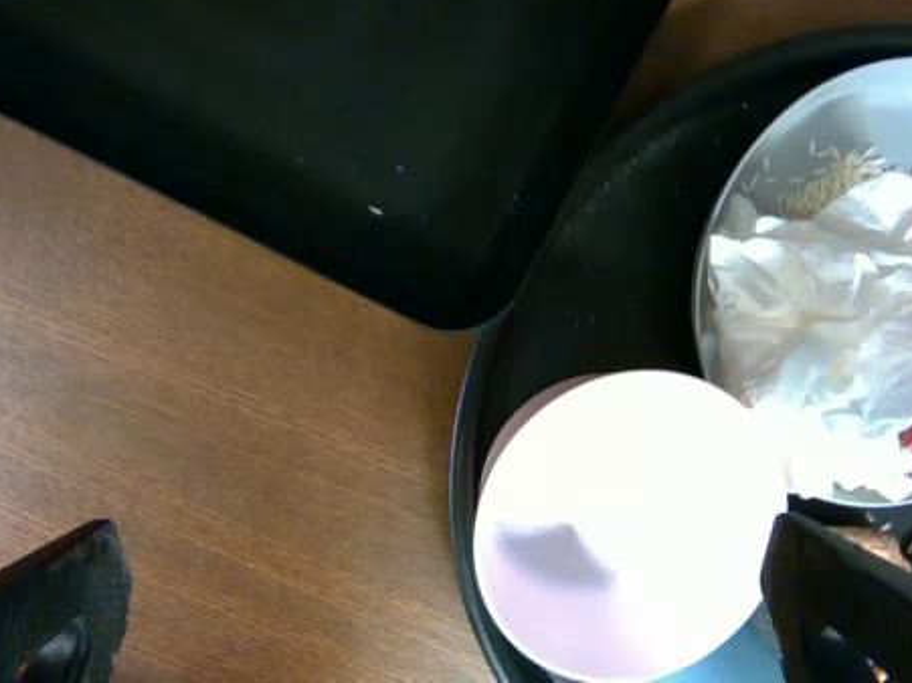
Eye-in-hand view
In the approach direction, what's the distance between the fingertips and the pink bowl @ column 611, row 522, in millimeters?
Around 134mm.
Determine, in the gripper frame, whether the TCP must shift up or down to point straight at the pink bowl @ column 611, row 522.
Down.
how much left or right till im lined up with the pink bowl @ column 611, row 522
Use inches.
Right 2.6in.
